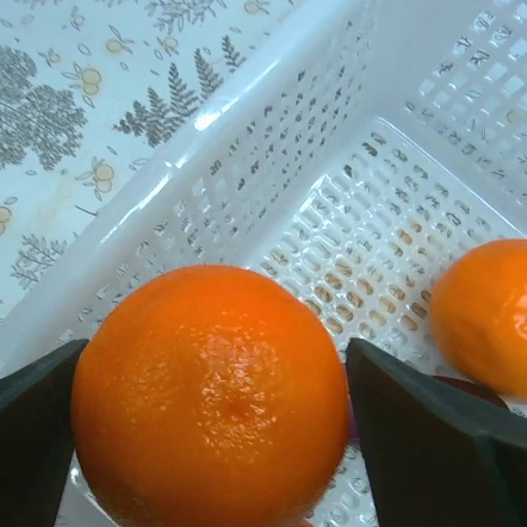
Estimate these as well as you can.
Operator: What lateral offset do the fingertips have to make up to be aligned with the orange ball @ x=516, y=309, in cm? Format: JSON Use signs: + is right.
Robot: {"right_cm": 13.5}
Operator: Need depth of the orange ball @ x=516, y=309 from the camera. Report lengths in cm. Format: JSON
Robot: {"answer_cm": 21.1}
